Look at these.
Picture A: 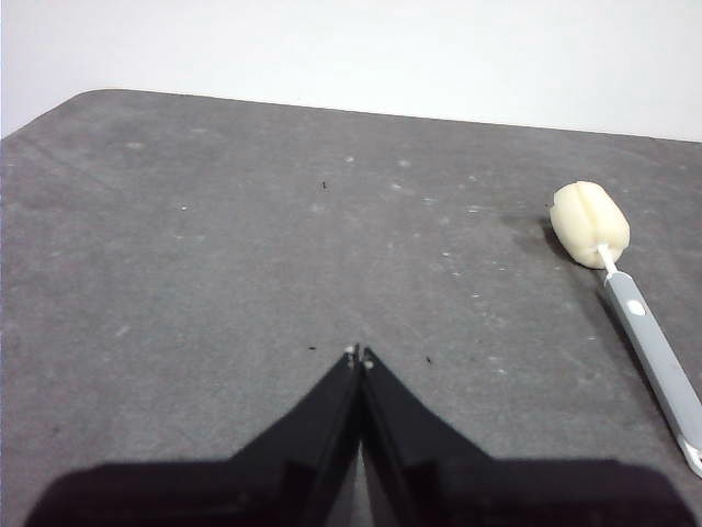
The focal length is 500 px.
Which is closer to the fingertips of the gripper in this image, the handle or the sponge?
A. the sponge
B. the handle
B
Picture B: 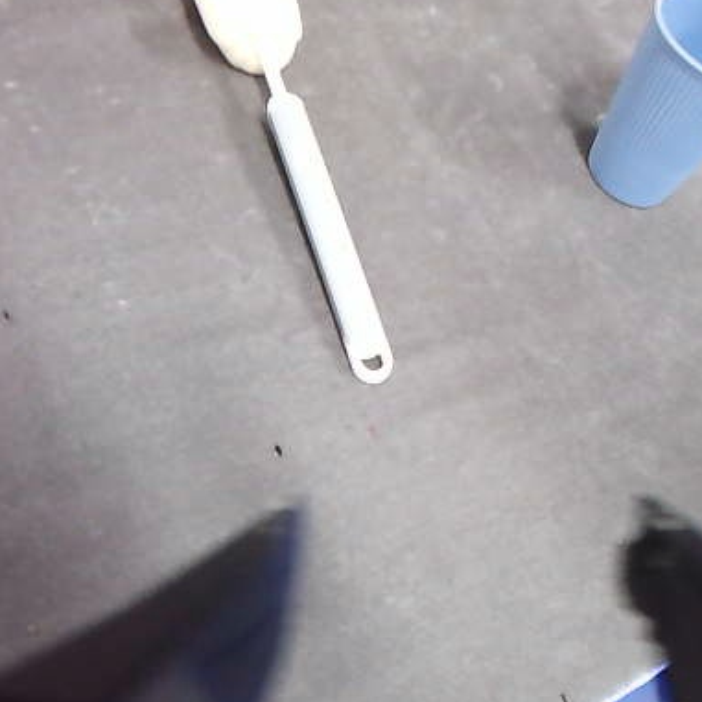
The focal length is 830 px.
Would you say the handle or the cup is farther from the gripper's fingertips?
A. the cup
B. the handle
A
